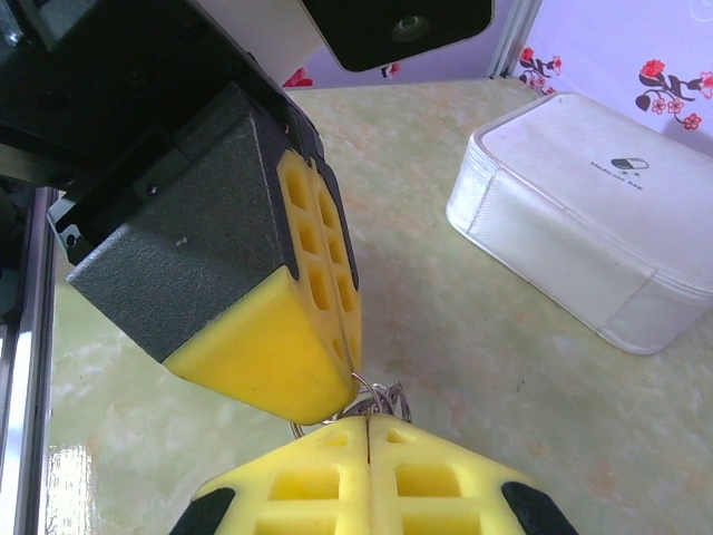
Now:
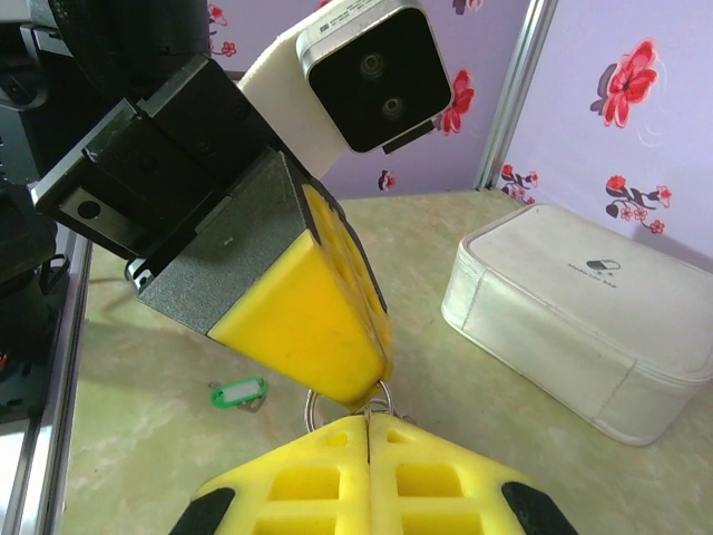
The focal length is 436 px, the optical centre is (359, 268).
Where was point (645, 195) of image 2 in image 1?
[685, 84]
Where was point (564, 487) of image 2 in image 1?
[563, 395]
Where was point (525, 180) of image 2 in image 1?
[546, 66]
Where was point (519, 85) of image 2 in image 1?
out of view
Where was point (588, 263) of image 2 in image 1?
[613, 161]
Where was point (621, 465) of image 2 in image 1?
[623, 373]
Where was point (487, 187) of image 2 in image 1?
[502, 75]
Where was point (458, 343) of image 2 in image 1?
[462, 248]
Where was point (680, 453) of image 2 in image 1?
[683, 361]
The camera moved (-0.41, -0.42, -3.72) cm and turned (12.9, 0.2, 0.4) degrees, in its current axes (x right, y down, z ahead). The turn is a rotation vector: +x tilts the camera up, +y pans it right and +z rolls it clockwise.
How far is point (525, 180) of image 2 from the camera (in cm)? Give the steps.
In image 1: (546, 66)
Lens distortion: small
With the camera's turn undone = (546, 66) rotated by (-12.9, -0.2, -0.4) degrees = (530, 175)
Parallax in x = 530 - 525 = 5 px, too small to triangulate
Estimated depth ~ 84.5 cm
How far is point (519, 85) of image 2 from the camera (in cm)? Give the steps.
In image 1: out of view, so can't triangulate
Estimated depth ~ 81.2 cm
